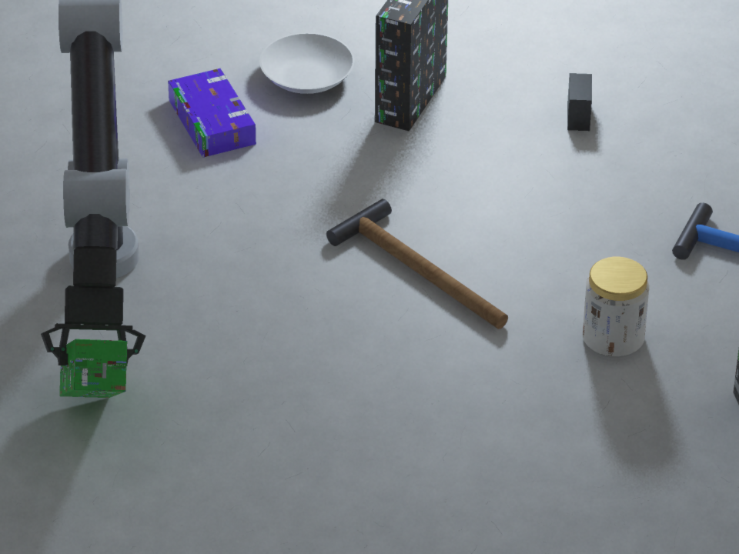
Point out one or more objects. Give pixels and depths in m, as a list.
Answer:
- bowl (306,62): 4.559 m
- box (409,58): 4.338 m

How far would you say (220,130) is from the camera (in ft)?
14.32

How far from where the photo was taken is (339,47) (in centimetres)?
455.1

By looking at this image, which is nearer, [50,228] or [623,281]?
[623,281]

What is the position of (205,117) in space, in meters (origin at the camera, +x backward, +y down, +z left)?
(-4.389, -0.249, 0.255)

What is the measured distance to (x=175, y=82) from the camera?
4.46m

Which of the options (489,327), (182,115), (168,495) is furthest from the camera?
(182,115)

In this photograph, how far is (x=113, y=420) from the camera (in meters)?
3.93

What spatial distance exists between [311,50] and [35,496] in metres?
1.06

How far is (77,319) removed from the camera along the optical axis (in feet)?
12.67

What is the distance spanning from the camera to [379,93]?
440.5cm

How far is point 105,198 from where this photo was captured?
12.658 feet

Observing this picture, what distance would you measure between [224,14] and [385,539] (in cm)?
122.6

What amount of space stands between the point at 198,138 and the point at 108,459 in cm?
68.6

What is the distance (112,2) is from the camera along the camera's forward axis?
3.97m

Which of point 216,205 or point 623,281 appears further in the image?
point 216,205

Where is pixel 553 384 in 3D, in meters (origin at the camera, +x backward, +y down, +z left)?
(-3.994, 0.152, -0.261)

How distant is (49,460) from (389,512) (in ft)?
1.57
